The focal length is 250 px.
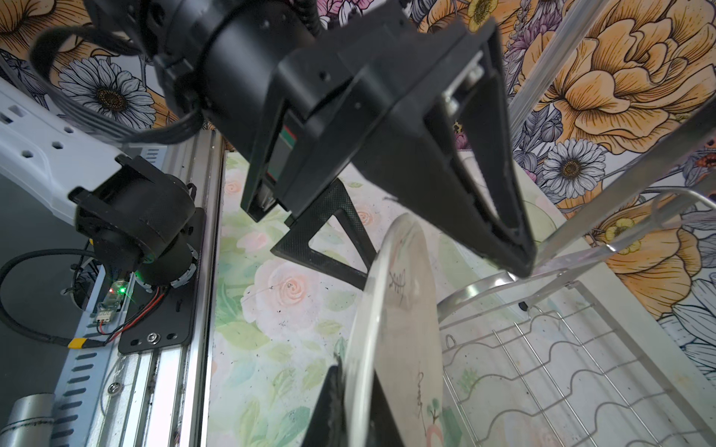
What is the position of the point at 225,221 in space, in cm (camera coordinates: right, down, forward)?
(-20.1, -2.2, 40.2)

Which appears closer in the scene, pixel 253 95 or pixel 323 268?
pixel 253 95

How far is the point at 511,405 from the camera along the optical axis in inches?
12.43

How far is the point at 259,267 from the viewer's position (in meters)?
0.366

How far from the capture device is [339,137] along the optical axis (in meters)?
0.061

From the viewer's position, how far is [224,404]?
270mm

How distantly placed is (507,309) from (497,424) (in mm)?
158

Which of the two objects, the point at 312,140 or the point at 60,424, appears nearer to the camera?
the point at 312,140

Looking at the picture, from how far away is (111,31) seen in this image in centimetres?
9.9

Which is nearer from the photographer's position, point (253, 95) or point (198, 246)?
point (253, 95)

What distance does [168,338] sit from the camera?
293 mm

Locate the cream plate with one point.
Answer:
[395,329]

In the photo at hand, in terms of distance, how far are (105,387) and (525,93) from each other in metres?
0.914

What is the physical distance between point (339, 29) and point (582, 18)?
29.03 inches

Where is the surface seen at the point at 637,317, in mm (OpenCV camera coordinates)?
(502, 130, 438)

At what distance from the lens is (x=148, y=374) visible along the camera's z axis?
0.274 meters

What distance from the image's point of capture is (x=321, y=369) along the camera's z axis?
304 millimetres

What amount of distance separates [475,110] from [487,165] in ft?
0.062
